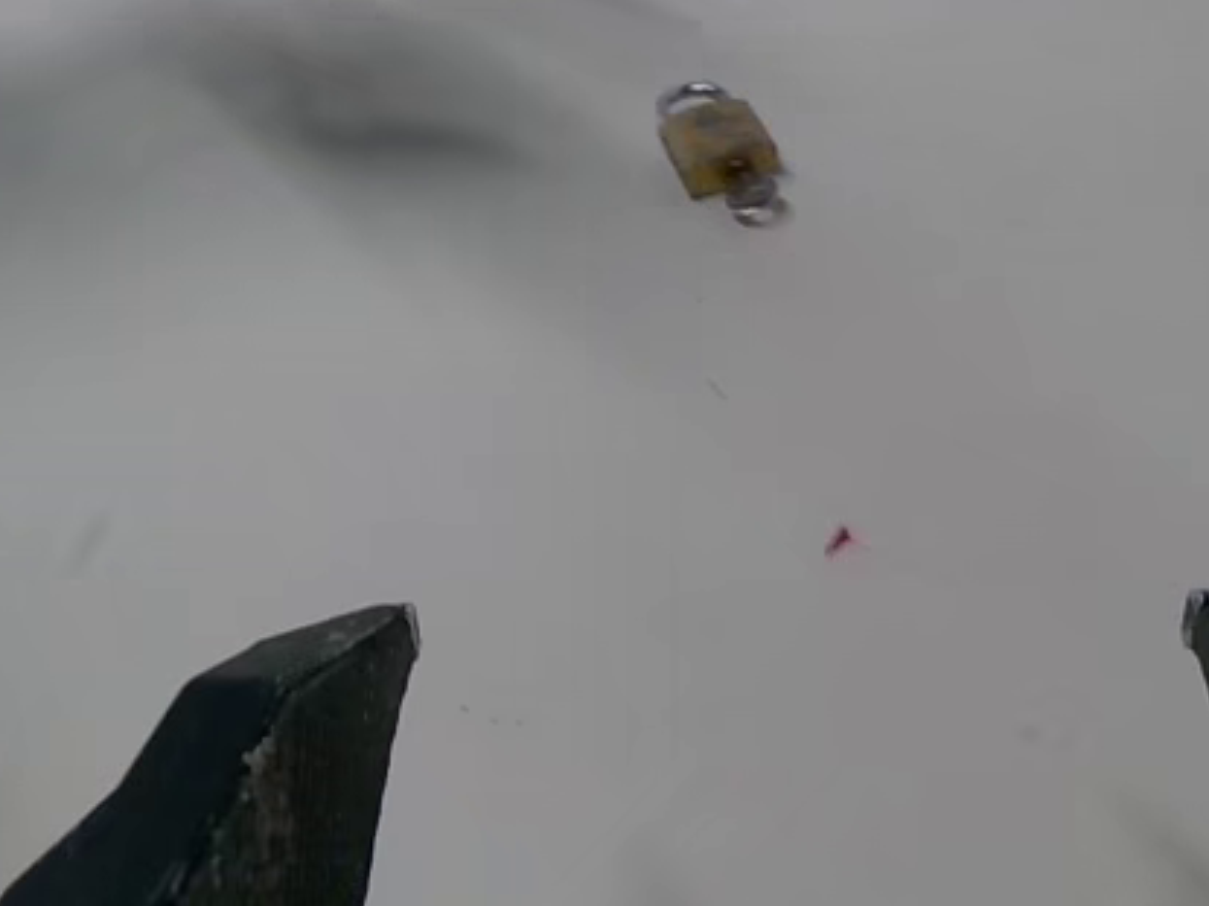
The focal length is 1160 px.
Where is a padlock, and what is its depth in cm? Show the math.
Position in the image: (723, 144)
Opposite edges: (677, 177), (769, 131)
Size in pixels = √((769 - 677)² + (177 - 131)²) = 103 px
Real size ≈ 2.5 cm
Distance from the camera = focal length · real size / size in pixels = 1160 · 2.5 / 103 = 28.2 cm
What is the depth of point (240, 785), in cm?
6.7
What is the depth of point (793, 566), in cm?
20.2
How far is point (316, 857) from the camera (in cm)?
7.7
